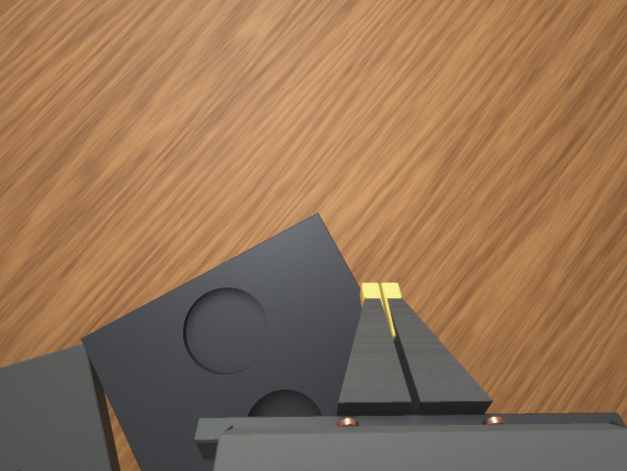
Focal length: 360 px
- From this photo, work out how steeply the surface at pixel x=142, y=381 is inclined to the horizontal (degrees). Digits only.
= 0
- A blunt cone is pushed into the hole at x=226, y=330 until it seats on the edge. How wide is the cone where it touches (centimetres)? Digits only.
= 4.3
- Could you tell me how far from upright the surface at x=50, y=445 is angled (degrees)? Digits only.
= 90
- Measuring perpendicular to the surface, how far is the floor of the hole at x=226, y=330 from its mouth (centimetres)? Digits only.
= 0.5
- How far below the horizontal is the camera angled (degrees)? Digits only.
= 82
